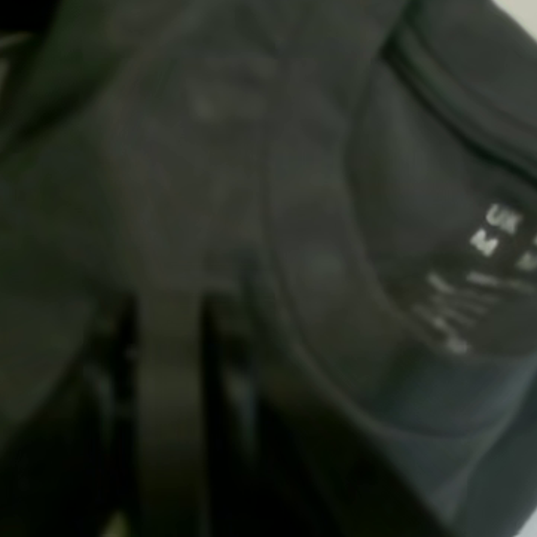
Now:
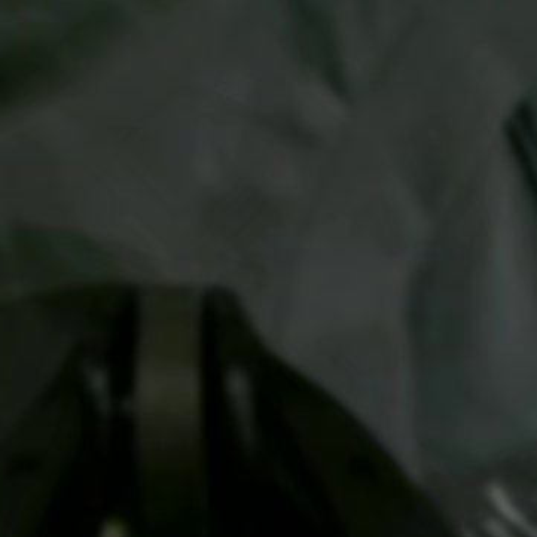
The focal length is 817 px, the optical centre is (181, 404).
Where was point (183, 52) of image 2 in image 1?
[186, 76]
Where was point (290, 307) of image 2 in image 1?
[277, 200]
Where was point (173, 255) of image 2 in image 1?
[200, 188]
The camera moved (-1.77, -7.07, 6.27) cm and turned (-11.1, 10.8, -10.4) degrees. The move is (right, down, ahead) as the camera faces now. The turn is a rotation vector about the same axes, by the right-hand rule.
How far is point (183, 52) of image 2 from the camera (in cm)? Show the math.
Match in image 1: (186, 76)
Lens distortion: small
Corrected for the turn = (186, 76) rotated by (11.1, -10.8, 10.4) degrees = (105, -138)
Disparity in y = -138 - 52 = -190 px
Pixels from centre = -138 - 404 = -542 px
Depth = (focal length · move down - pixels from centre · move ahead) / disparity = (817 · (-7.07) - (-542) · 6.27) / (-190) = (-5776.19 - (-3398.34)) / (-190) = -2377.85 / (-190) = 12.5 cm
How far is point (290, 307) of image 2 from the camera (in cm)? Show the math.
Match in image 1: (277, 200)
Lens distortion: small
Corrected for the turn = (277, 200) rotated by (11.1, -10.8, 10.4) degrees = (177, 32)
Disparity in y = 32 - 307 = -275 px
Pixels from centre = 32 - 404 = -372 px
Depth = (focal length · move down - pixels from centre · move ahead) / disparity = (817 · (-7.07) - (-372) · 6.27) / (-275) = (-5776.19 - (-2332.44)) / (-275) = -3443.75 / (-275) = 12.5 cm
